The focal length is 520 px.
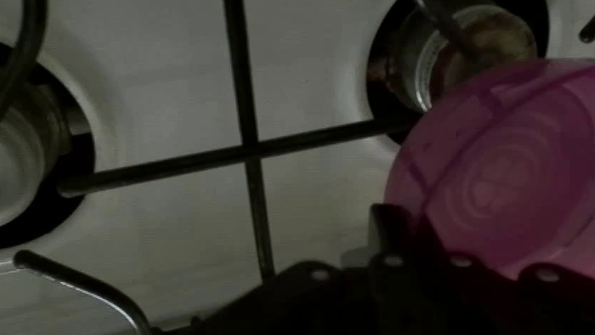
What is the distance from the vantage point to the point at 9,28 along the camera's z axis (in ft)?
0.645

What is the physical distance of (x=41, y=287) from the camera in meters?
0.254

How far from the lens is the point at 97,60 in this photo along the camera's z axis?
212 mm

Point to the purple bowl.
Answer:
(552, 170)

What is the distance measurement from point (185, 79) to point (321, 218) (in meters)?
0.108

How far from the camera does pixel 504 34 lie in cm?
23.9

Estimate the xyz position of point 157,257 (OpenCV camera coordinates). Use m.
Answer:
(-0.072, 0.047, 0.267)

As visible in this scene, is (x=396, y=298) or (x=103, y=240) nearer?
(x=396, y=298)

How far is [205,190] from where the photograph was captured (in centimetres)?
25.7

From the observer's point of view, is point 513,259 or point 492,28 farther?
point 492,28

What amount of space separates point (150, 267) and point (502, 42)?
0.667ft

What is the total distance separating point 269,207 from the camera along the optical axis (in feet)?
0.893

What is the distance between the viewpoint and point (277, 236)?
0.928 feet

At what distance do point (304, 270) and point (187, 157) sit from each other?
0.090m

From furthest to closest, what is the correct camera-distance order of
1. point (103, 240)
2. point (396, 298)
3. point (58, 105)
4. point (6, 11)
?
point (103, 240) → point (58, 105) → point (6, 11) → point (396, 298)

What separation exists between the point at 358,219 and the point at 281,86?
9.5 centimetres

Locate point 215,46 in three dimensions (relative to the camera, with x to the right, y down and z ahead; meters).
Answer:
(-0.035, -0.051, 0.223)

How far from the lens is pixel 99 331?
0.897 feet
